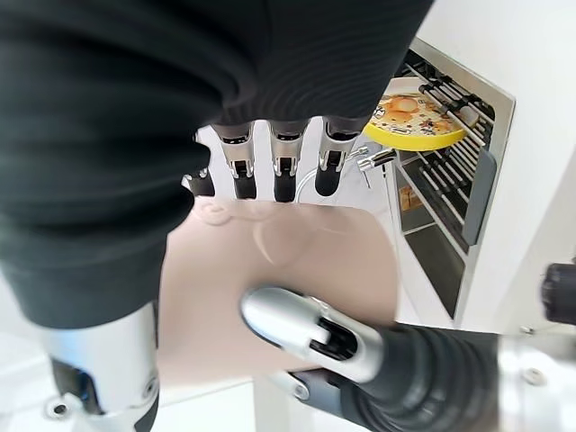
Please estimate how far the spot at pixel column 117, row 193 lies from the spot at pixel column 318, row 299. I need it in cm. Say it as you would aloud.
Seven centimetres
camera to the spot at pixel column 148, row 134 distance pls
I need it in cm. Say it as you would aloud.
Five centimetres
What distance is there between the spot at pixel column 528, row 386 and the spot at pixel column 369, row 81 in cm? Say it as you would aloud.
Fourteen centimetres
Please report the distance between the lens and the spot at pixel column 320, row 84. I need it in cm. Say it as you would aloud.
Seven centimetres
What's the difference between how far the spot at pixel column 318, row 299 is and how far the spot at pixel column 117, row 193 is from the camera in cm? Say it as you would aloud.
Five centimetres
Okay, the spot at pixel column 528, row 386 versus the spot at pixel column 369, row 81: which one's closer to the camera?
The spot at pixel column 369, row 81
If I'm looking through this camera, how far away is the spot at pixel column 95, row 394 in cm? Say it as you would aloud.
Seven centimetres
